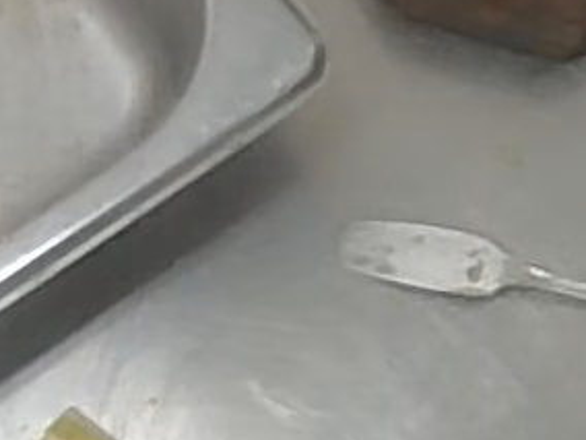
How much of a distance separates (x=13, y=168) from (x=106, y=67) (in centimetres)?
4.1

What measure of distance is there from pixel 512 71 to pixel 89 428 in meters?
0.163

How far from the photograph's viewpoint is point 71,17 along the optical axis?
40.8 cm

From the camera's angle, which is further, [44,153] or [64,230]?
[44,153]

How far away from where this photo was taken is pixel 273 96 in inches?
13.28

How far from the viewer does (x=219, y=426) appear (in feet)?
1.238

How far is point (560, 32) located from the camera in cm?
37.8

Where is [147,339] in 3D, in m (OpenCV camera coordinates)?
(-0.041, 0.034, 0.384)

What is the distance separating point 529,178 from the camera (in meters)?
0.409

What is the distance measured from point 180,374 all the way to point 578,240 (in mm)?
127

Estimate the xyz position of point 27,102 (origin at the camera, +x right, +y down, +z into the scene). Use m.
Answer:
(-0.080, -0.035, 0.405)

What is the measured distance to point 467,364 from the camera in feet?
1.244

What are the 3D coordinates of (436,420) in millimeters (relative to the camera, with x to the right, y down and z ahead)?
(40, 56, 378)

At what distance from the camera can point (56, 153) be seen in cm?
40.1

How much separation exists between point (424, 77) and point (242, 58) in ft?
0.266

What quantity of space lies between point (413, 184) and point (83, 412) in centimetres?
11.5

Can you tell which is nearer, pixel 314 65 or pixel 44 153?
pixel 314 65

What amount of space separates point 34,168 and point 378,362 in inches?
4.60

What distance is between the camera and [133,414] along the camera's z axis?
0.379m

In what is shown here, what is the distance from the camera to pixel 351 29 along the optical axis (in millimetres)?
408
